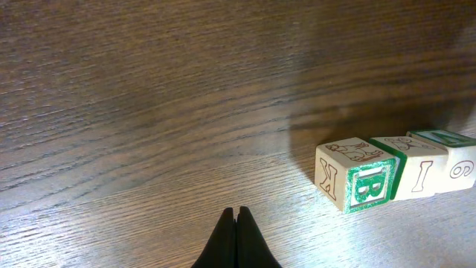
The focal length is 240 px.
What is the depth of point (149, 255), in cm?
14.6
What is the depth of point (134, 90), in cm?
11.3
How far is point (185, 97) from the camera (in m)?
0.120
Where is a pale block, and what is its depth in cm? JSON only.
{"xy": [422, 157], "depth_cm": 13.2}
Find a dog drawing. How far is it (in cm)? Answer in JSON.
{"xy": [352, 151], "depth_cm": 13.9}
